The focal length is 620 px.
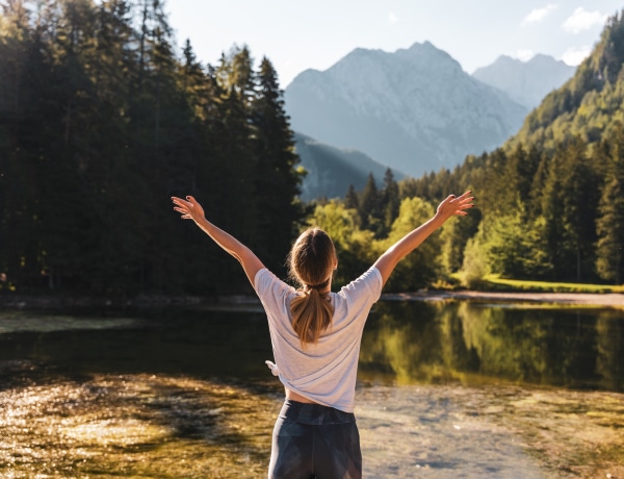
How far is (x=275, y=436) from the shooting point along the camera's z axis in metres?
3.03

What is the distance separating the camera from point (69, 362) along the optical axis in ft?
58.9

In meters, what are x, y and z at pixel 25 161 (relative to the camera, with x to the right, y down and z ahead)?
(-17.98, -4.86, 39.06)

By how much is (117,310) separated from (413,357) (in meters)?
20.9

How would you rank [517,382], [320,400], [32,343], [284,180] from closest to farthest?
[320,400]
[517,382]
[32,343]
[284,180]

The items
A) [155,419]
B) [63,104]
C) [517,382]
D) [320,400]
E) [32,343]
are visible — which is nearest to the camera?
[320,400]

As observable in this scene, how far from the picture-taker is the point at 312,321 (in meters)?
2.94

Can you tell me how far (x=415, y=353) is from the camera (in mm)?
23266

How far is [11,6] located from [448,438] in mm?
43122

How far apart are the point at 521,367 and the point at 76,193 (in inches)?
1226

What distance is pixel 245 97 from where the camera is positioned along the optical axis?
6069cm

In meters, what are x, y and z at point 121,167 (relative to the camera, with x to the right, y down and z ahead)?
(-12.72, -4.82, 41.50)

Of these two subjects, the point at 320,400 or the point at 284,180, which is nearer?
the point at 320,400

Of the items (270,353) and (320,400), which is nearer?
(320,400)

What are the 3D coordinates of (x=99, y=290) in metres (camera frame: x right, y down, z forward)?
(-14.07, 3.34, 41.19)

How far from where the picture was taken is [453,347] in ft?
83.6

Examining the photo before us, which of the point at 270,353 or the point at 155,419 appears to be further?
the point at 270,353

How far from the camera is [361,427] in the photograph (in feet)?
38.1

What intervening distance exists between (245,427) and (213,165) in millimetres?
40407

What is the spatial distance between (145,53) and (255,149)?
1400cm

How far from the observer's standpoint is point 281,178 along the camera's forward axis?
58.5 m

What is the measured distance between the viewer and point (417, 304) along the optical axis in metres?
53.8

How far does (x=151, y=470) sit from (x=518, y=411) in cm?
815
